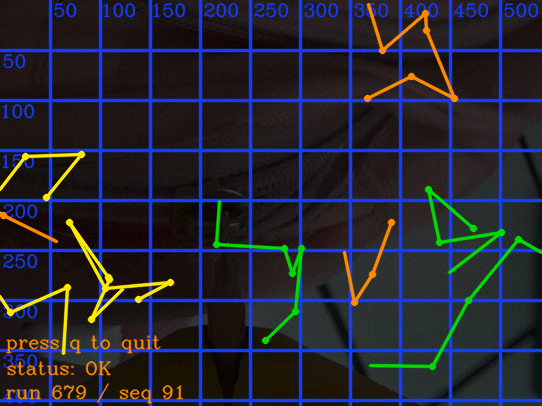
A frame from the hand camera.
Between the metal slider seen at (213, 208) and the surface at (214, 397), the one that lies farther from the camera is the metal slider seen at (213, 208).
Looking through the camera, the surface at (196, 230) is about 10.3 cm away.
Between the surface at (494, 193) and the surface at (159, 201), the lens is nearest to the surface at (159, 201).
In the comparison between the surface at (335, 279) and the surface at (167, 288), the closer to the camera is the surface at (167, 288).
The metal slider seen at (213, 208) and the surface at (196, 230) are 0.6 cm apart.
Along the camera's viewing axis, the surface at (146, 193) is 9.8 cm out.
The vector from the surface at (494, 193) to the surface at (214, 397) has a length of 16.2 cm.
